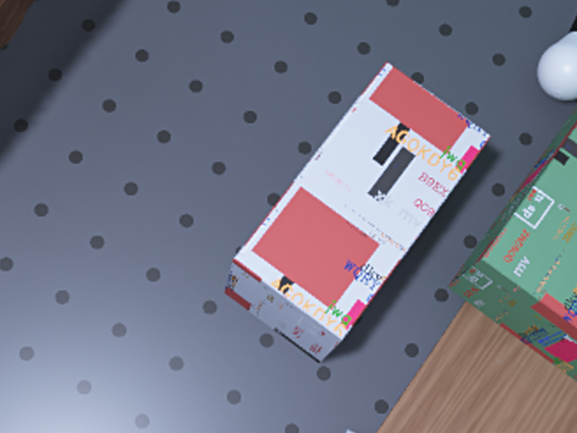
depth reading for point 547,83 = 59.8 cm
depth to point 314,208 = 50.2 cm
sensor-to-point 431,102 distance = 52.4 cm
depth at point 498,138 = 60.7 cm
